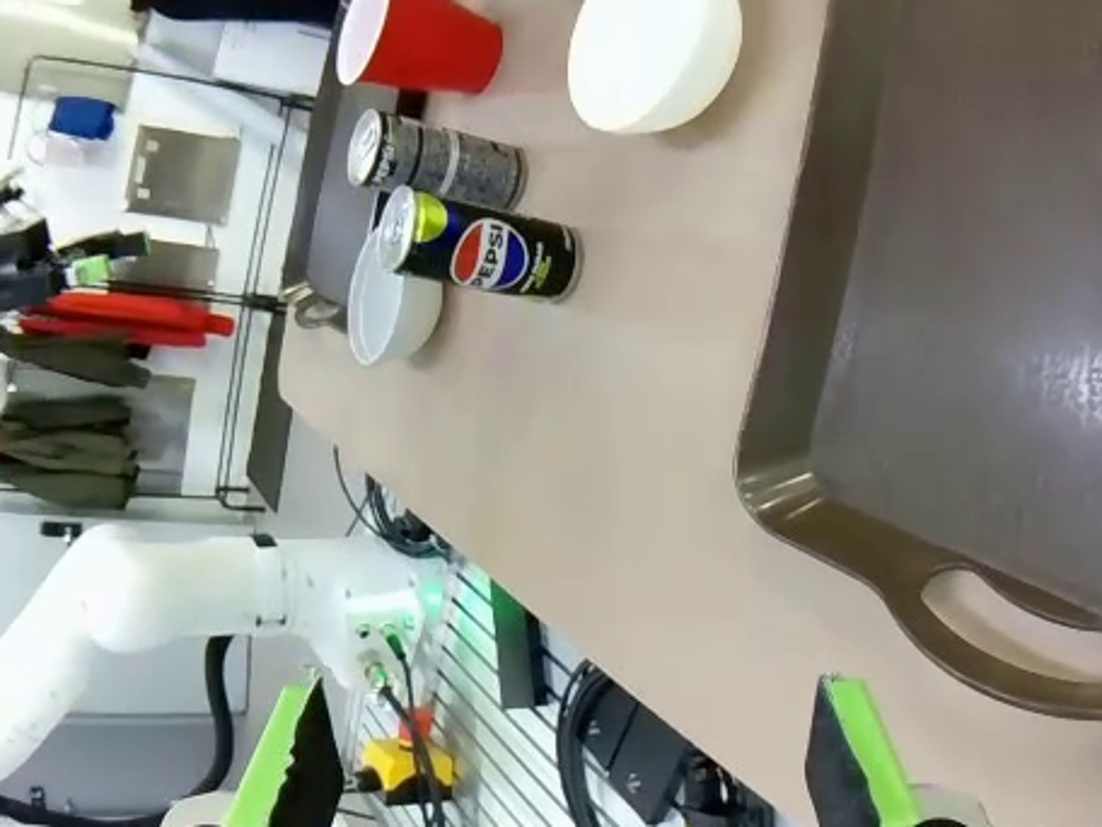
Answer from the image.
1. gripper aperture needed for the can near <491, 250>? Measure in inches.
1.8 inches or so.
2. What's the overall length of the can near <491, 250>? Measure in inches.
My estimate is 4.9 inches.
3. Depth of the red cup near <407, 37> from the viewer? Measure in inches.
23.2 inches.
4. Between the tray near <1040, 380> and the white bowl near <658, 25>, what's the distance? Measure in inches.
About 9.9 inches, straight-line.
